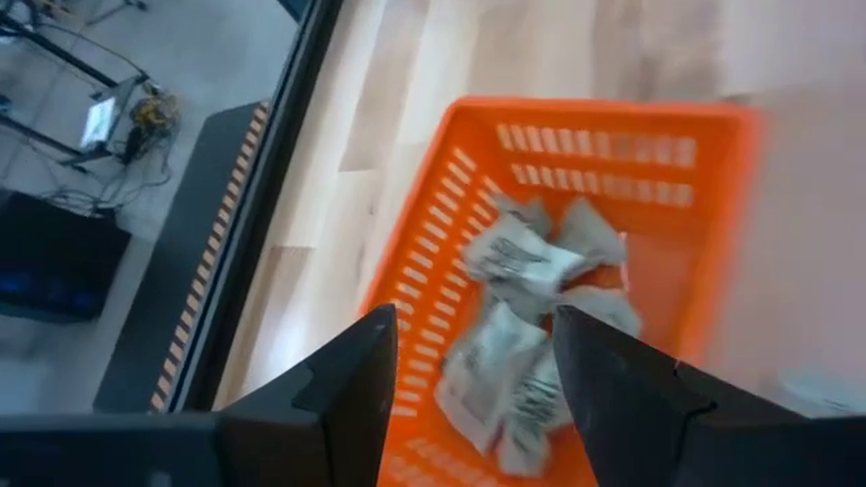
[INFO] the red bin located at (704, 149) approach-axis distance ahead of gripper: 48 millimeters
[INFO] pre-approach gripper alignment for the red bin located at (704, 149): 77 millimeters right / 37 millimeters up
